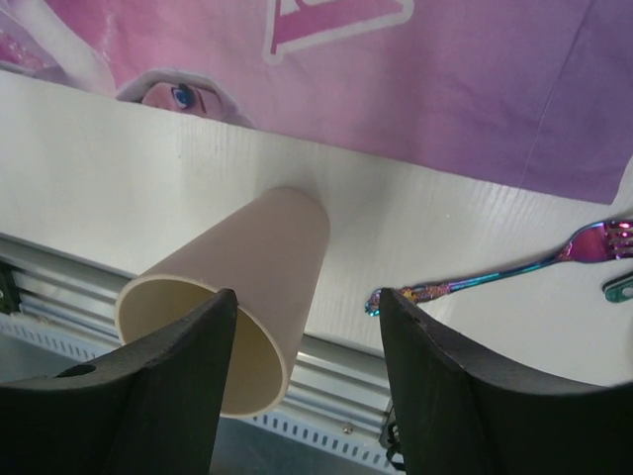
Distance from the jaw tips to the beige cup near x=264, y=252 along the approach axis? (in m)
I'd say 0.036 meters.

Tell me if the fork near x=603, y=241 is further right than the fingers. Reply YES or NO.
YES

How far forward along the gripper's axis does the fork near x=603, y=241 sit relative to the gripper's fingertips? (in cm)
6.1 centimeters ahead.

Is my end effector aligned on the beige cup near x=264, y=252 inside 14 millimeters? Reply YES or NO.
NO

